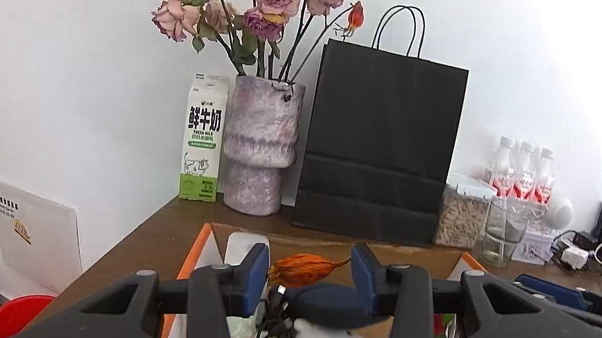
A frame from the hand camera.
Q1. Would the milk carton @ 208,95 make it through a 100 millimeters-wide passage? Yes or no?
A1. yes

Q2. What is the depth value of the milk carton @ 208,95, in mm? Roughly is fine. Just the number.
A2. 588

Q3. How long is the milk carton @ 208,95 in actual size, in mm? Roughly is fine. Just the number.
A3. 232

